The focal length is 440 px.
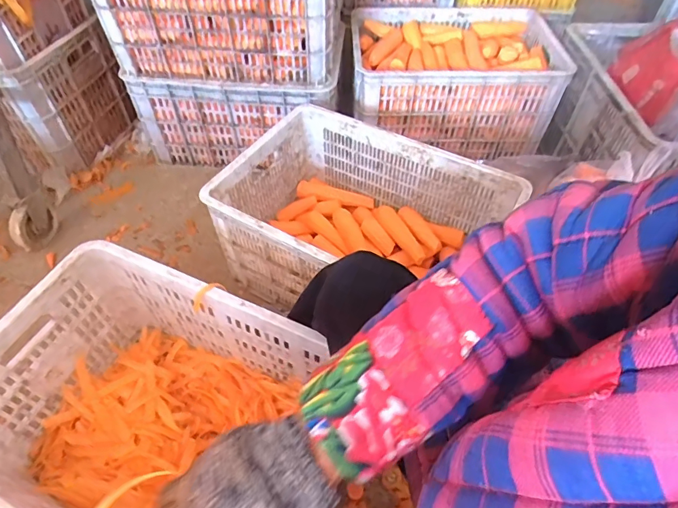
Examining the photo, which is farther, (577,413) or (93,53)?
(93,53)

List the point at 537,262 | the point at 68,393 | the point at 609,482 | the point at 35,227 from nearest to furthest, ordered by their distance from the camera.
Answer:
the point at 609,482, the point at 537,262, the point at 68,393, the point at 35,227

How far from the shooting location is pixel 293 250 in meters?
0.751

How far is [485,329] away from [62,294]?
27.26 inches

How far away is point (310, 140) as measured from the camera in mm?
1039

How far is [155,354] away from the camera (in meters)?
0.883

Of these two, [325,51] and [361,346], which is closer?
[361,346]

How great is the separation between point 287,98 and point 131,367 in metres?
0.678

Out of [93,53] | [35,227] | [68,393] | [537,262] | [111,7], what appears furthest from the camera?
[93,53]

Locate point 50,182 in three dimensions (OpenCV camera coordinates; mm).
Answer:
(-768, -189, 1178)

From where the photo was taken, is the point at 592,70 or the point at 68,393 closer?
the point at 68,393

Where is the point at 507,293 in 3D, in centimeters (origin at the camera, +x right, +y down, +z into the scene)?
(11.1, 2.6, 29.3)

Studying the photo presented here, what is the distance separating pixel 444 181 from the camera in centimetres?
91.7

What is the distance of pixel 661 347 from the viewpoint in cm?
15.9

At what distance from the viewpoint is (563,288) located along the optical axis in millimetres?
265

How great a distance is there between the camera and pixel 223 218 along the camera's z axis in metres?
0.816

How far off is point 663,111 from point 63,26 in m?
1.416

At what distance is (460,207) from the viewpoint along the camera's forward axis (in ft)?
3.122

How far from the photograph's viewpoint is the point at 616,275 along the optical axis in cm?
23.1

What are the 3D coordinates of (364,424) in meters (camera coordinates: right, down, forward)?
(0.017, 0.112, 0.290)

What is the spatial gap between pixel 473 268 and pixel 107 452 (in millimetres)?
682

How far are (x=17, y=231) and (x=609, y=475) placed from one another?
118.3 centimetres

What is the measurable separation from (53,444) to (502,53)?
4.277 feet
